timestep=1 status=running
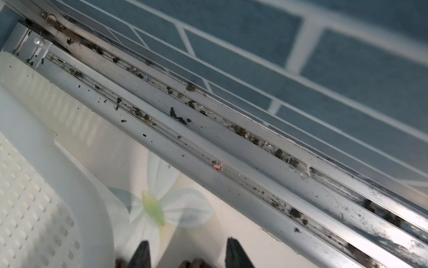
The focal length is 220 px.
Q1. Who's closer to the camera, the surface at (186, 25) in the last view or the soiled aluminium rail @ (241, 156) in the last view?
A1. The surface at (186, 25) in the last view

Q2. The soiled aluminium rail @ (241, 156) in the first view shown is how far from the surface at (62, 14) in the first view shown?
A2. 28.2 cm

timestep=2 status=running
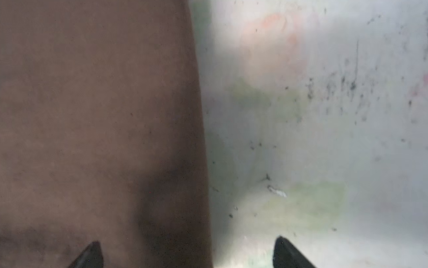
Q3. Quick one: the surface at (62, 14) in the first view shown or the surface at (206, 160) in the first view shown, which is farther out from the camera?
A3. The surface at (62, 14) in the first view shown

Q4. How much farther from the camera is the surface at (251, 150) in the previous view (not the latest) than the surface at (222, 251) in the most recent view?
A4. 7.3 cm

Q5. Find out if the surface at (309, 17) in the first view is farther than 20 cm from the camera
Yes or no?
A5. No

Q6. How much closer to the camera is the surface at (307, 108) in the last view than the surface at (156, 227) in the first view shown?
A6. 4.0 cm

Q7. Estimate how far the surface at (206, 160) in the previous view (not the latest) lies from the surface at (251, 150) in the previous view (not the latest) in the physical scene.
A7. 4.6 cm

